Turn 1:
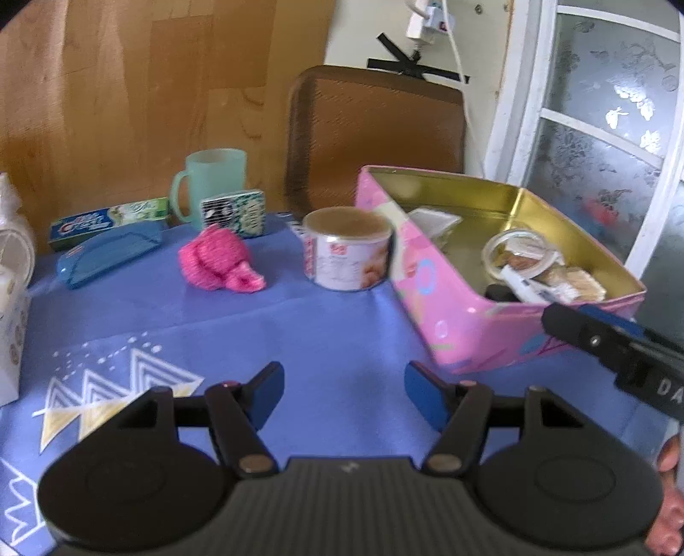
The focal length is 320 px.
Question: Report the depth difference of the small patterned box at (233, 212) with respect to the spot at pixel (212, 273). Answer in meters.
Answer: The distance from the camera to the small patterned box at (233, 212) exceeds that to the spot at pixel (212, 273) by 0.083 m.

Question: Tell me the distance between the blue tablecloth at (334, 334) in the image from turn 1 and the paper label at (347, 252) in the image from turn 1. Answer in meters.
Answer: The Euclidean distance from the blue tablecloth at (334, 334) in the image from turn 1 to the paper label at (347, 252) in the image from turn 1 measures 0.072 m.

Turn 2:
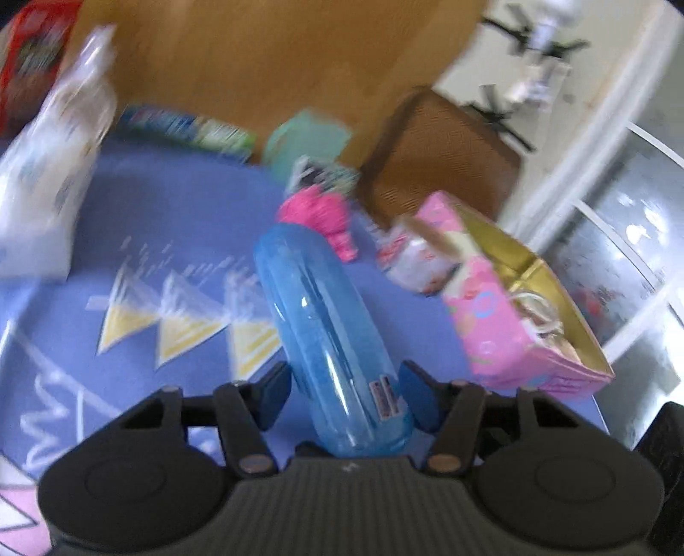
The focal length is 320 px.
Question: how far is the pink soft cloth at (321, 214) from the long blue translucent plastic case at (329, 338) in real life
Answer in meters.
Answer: The real-world distance between the long blue translucent plastic case at (329, 338) and the pink soft cloth at (321, 214) is approximately 0.162 m.

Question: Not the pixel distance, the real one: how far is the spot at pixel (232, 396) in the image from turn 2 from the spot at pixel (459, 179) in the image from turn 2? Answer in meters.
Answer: As the crow flies, the spot at pixel (232, 396) in the image from turn 2 to the spot at pixel (459, 179) in the image from turn 2 is 0.583 m.

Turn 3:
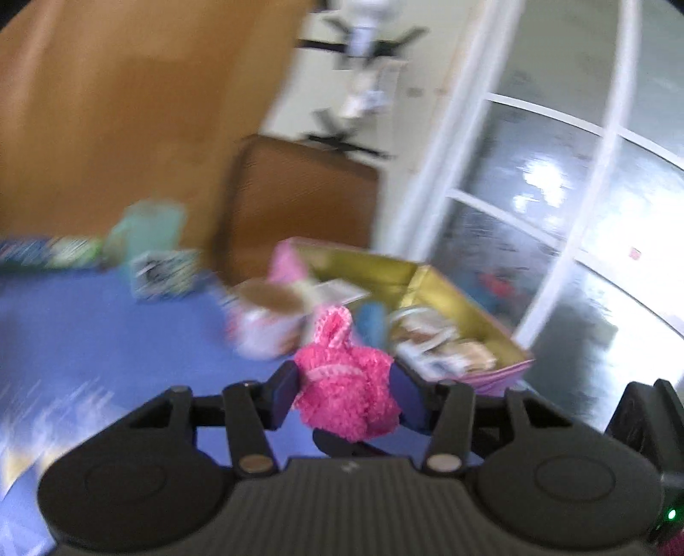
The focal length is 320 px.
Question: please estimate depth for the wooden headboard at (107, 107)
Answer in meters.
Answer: The picture puts the wooden headboard at (107, 107) at a depth of 0.286 m.

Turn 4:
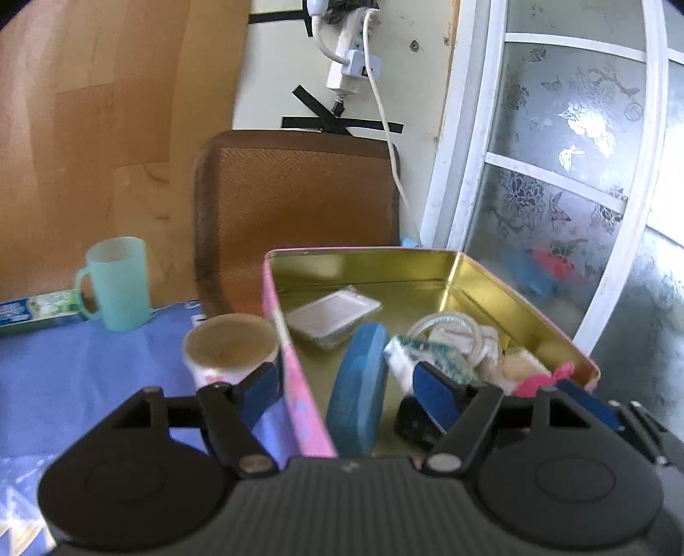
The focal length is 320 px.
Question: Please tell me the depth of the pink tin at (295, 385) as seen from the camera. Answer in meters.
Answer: In this image, the depth of the pink tin at (295, 385) is roughly 0.223 m.

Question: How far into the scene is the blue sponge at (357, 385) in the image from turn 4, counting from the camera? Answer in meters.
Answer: Along the camera's viewing axis, the blue sponge at (357, 385) in the image from turn 4 is 0.234 m out.

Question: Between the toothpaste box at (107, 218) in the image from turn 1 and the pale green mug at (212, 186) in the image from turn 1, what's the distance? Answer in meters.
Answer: The vector from the toothpaste box at (107, 218) in the image from turn 1 to the pale green mug at (212, 186) in the image from turn 1 has a length of 0.169 m.

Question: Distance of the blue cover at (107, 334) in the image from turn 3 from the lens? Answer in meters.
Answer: Seen from the camera, the blue cover at (107, 334) in the image from turn 3 lies at a depth of 0.256 m.

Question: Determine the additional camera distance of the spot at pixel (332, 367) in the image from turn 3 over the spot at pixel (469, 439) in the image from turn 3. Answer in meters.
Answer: The depth of the spot at pixel (332, 367) in the image from turn 3 minus the depth of the spot at pixel (469, 439) in the image from turn 3 comes out to 0.077 m.

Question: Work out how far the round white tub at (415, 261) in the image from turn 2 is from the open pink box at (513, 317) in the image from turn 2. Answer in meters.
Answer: Measured in 3D, the distance from the round white tub at (415, 261) in the image from turn 2 to the open pink box at (513, 317) in the image from turn 2 is 0.114 m.

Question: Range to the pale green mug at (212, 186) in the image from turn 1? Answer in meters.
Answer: The picture puts the pale green mug at (212, 186) in the image from turn 1 at a depth of 0.348 m.

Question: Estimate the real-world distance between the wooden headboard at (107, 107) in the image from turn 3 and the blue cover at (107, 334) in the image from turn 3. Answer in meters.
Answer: distance from the wooden headboard at (107, 107) in the image from turn 3 to the blue cover at (107, 334) in the image from turn 3 is roughly 0.313 m

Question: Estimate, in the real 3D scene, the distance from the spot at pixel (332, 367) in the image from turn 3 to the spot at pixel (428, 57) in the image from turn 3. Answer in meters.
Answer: The distance of the spot at pixel (332, 367) in the image from turn 3 from the spot at pixel (428, 57) in the image from turn 3 is about 0.742 m.

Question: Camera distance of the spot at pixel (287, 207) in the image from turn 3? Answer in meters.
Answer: The distance between the lens and the spot at pixel (287, 207) in the image from turn 3 is 0.537 m.

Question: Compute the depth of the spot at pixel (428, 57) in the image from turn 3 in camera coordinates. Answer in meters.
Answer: The spot at pixel (428, 57) in the image from turn 3 is at a depth of 0.567 m.

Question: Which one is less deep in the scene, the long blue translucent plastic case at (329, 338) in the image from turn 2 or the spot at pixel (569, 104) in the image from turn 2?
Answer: Between the long blue translucent plastic case at (329, 338) in the image from turn 2 and the spot at pixel (569, 104) in the image from turn 2, the one more in the foreground is the long blue translucent plastic case at (329, 338) in the image from turn 2.

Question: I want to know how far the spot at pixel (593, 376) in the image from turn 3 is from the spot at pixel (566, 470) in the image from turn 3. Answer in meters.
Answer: Measured in 3D, the distance from the spot at pixel (593, 376) in the image from turn 3 to the spot at pixel (566, 470) in the image from turn 3 is 0.605 m.

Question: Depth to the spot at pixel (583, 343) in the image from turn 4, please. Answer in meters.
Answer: Seen from the camera, the spot at pixel (583, 343) in the image from turn 4 lies at a depth of 0.404 m.

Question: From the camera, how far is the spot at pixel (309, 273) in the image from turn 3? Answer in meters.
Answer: From the look of it, the spot at pixel (309, 273) in the image from turn 3 is 0.525 m from the camera.

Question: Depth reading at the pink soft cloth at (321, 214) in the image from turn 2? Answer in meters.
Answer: The pink soft cloth at (321, 214) in the image from turn 2 has a depth from the camera of 0.281 m.

